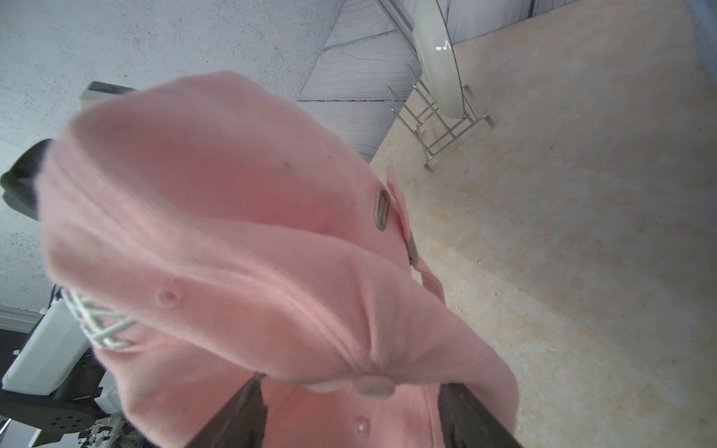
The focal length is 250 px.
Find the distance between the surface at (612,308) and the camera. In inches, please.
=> 8.7 in
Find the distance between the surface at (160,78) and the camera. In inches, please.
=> 19.1 in
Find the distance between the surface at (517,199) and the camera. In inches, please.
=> 12.7 in
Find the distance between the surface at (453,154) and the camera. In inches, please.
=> 17.2 in
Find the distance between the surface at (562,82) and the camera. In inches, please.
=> 13.2 in
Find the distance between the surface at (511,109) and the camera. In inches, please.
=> 15.0 in
